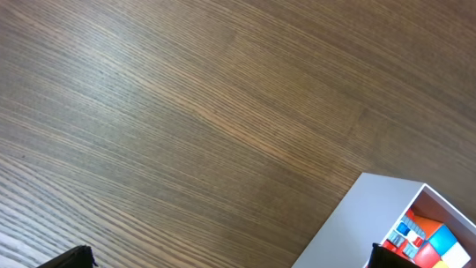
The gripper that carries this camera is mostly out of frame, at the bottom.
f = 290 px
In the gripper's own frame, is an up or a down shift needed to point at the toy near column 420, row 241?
down
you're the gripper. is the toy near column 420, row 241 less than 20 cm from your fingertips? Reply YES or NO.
NO
